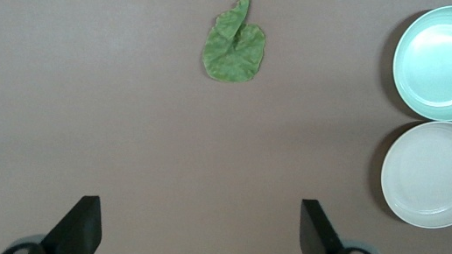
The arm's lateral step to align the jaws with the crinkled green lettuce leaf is 3.0 centimeters to the right.
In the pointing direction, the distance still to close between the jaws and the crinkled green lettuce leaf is 43.8 centimeters.
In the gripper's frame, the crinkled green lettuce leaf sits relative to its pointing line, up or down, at 9.6 centimeters up.
